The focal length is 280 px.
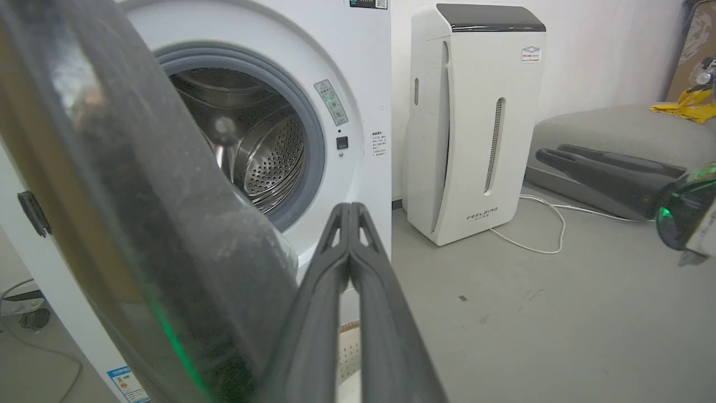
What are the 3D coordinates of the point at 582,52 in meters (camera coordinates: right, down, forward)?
(1.096, -0.671, 1.248)

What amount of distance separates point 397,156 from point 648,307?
89.9cm

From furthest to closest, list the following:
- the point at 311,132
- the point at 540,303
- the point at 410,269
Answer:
the point at 410,269 → the point at 540,303 → the point at 311,132

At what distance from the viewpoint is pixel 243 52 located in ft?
1.318

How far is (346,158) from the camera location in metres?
0.527

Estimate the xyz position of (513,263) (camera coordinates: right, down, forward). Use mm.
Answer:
(521, 231, 881)

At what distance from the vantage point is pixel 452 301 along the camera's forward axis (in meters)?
0.761

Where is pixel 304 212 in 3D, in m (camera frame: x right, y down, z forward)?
(-0.098, 0.039, 0.534)

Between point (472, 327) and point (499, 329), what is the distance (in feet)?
0.207

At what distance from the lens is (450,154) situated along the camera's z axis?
32.33 inches

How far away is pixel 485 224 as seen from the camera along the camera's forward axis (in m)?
1.018

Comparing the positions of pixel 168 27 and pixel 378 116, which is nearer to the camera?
pixel 168 27

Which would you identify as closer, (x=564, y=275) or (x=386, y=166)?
(x=386, y=166)

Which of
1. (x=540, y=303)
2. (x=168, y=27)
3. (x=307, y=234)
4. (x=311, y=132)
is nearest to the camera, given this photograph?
(x=168, y=27)

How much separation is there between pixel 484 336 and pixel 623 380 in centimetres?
28.4

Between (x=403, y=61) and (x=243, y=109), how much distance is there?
60.3 centimetres

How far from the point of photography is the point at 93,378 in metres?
0.594

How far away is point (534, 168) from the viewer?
1342 mm

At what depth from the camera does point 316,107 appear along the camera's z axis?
1.546 ft

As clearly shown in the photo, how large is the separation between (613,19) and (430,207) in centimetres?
137.8

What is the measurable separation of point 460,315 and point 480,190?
0.419m

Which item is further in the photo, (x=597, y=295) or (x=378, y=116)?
(x=597, y=295)

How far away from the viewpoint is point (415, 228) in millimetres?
1107
